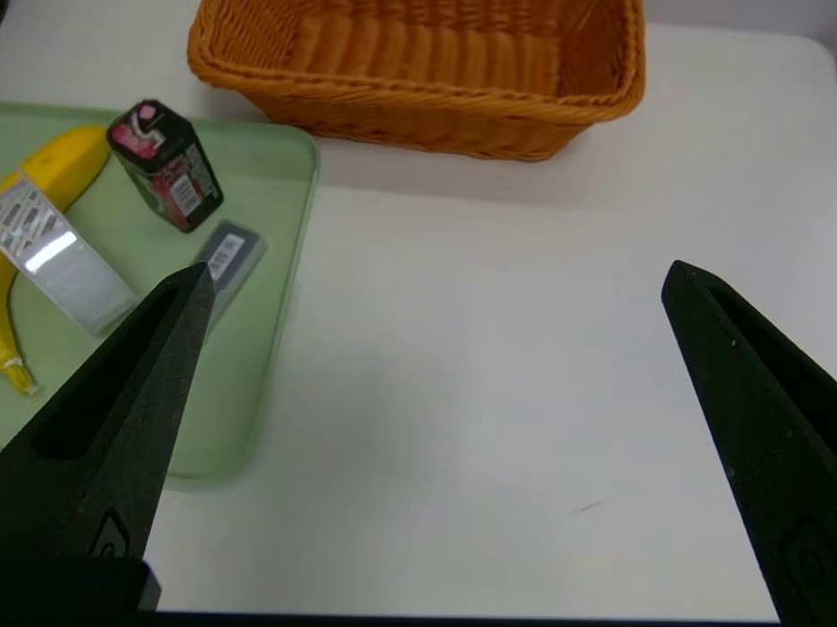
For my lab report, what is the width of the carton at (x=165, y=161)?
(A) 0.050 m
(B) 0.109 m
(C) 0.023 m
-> A
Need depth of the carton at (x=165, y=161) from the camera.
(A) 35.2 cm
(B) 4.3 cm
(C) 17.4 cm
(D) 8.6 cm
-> A
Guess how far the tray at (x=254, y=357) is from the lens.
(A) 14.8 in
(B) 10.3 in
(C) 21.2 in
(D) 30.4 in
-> A
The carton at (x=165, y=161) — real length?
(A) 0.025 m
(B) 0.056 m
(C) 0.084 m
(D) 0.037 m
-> C
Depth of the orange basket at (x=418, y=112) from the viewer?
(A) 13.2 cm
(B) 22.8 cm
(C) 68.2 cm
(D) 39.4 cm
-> D
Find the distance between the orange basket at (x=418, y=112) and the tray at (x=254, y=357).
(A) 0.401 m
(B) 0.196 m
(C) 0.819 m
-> B
